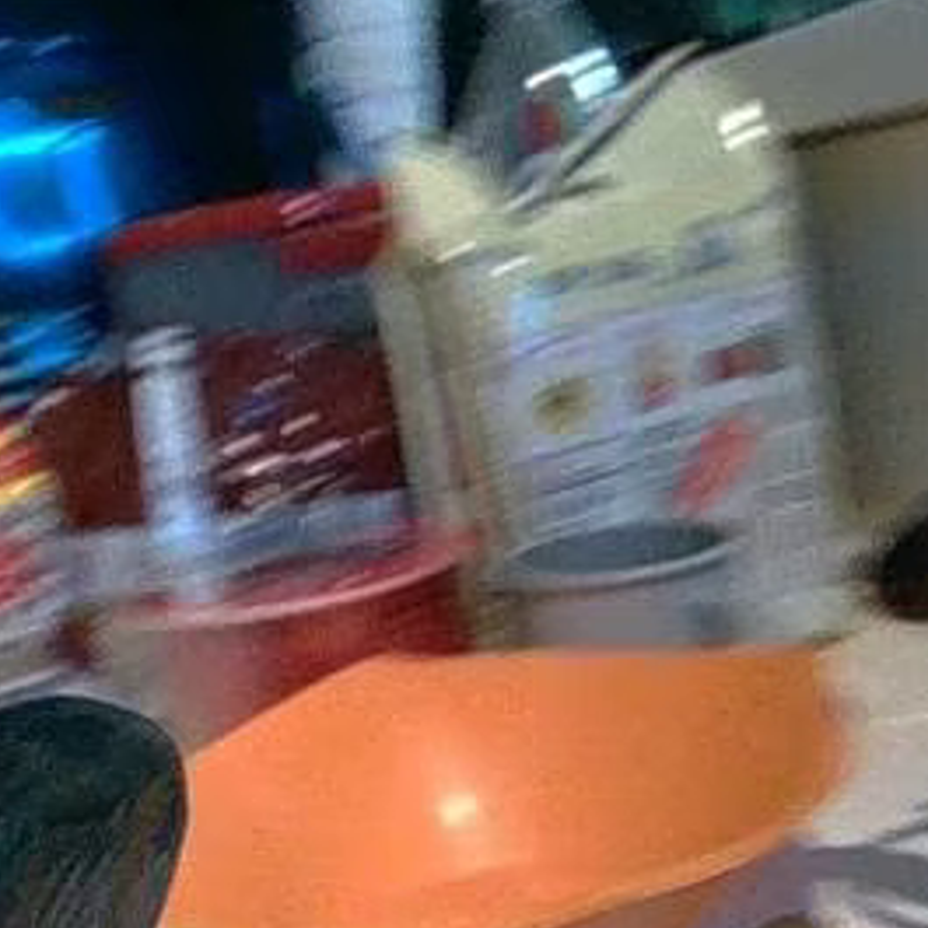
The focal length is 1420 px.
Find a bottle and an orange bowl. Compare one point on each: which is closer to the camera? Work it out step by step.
Bottle: at (541, 82), depth ≈ 58.9 cm
Orange bowl: at (449, 849), depth ≈ 41.9 cm
Depths: 41.9 < 58.9
Closer to the camera: orange bowl
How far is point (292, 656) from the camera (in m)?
0.47
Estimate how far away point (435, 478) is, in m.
0.55
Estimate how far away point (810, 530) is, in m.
0.56
